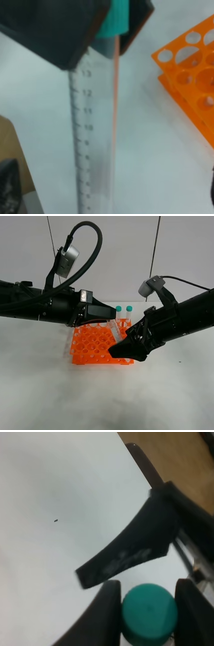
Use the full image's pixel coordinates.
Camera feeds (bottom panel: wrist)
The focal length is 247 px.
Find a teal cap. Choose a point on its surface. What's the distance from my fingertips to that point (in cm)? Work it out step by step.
Where the fingertips would meet: at (147, 598), depth ~ 11.7 cm
Teal cap: at (148, 614), depth ~ 8.6 cm
Forward = object depth - fingertip depth = 8.6 - 11.7 = -3.1 cm
Right of the fingertips ~ -0.1 cm
Down from the fingertips ~ -0.5 cm
Straight-line distance = sqrt(forward**2 + right**2 + down**2) = sqrt((-3.1)**2 + (-0.1)**2 + (-0.5)**2) = 3.1 cm
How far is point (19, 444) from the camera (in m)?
0.32
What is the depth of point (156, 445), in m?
1.94
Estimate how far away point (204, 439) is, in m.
2.67
